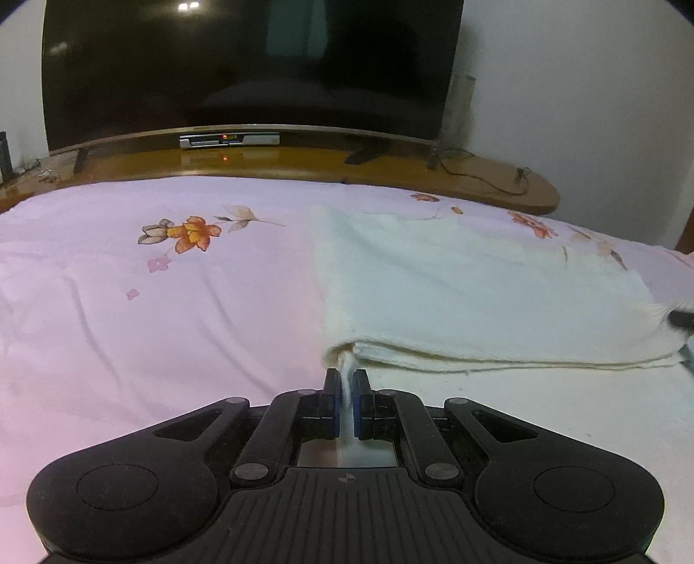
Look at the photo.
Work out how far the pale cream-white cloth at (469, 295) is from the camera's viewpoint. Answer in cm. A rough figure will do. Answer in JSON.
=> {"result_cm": 21}
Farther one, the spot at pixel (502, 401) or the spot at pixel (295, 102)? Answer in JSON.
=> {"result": "spot at pixel (295, 102)"}
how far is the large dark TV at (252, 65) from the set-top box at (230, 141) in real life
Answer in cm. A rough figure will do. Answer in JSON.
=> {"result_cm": 20}
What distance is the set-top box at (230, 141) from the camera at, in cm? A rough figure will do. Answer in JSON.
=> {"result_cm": 71}
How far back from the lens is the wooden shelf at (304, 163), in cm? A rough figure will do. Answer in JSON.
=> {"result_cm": 67}
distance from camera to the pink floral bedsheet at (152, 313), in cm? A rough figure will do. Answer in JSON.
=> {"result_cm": 16}
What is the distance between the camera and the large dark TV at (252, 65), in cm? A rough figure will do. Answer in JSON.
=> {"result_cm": 59}
